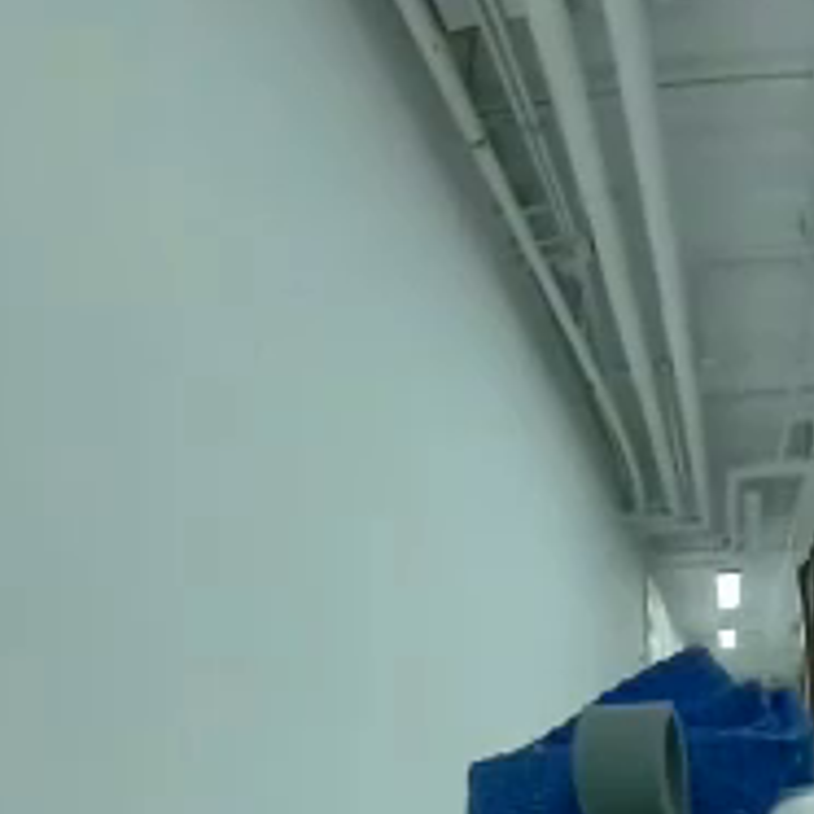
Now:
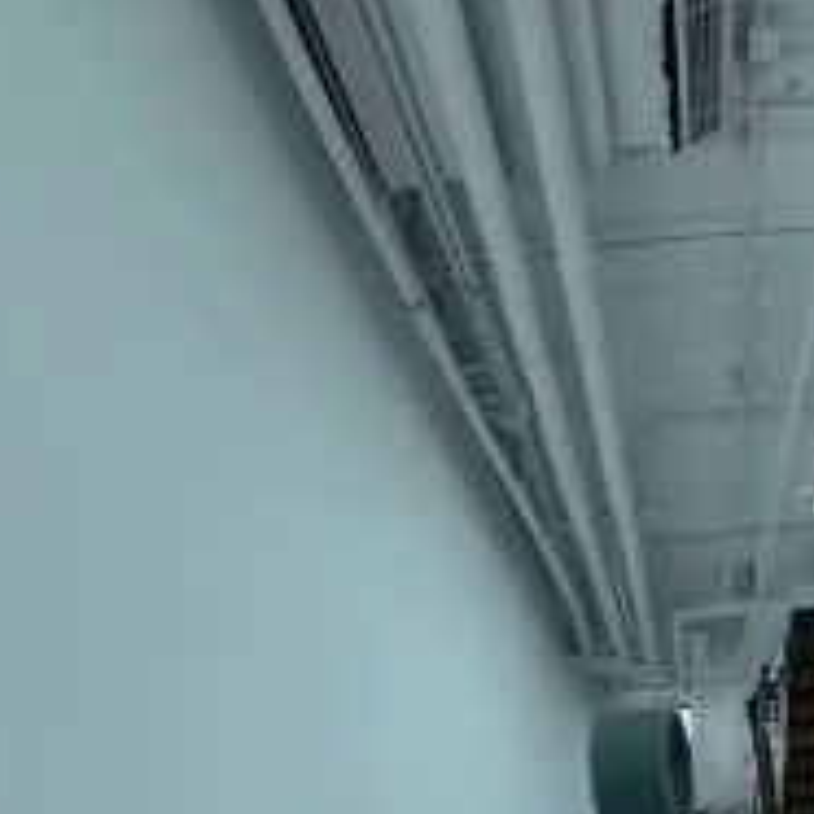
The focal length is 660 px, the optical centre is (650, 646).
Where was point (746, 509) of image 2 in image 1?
[806, 365]
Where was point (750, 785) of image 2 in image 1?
[797, 654]
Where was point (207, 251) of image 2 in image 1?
[278, 84]
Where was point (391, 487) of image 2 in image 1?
[454, 325]
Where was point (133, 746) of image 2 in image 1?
[224, 538]
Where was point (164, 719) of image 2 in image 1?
[251, 517]
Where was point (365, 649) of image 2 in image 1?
[432, 477]
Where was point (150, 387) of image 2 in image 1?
[232, 208]
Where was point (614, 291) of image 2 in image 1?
[676, 133]
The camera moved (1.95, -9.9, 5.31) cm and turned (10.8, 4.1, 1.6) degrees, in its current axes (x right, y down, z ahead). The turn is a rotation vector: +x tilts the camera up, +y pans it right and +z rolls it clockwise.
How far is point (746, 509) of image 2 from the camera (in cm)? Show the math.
Same point in image 1: (806, 365)
Lens distortion: too large to triangulate
Depth ~ 326.5 cm
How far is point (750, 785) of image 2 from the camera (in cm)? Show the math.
Same point in image 1: (797, 654)
Lens distortion: small
With the camera's turn undone = (797, 654) rotated by (-10.8, -4.1, -1.6) degrees = (752, 776)
Shift in y = 776 - 785 = -9 px, too small to triangulate
Depth ~ 468.5 cm
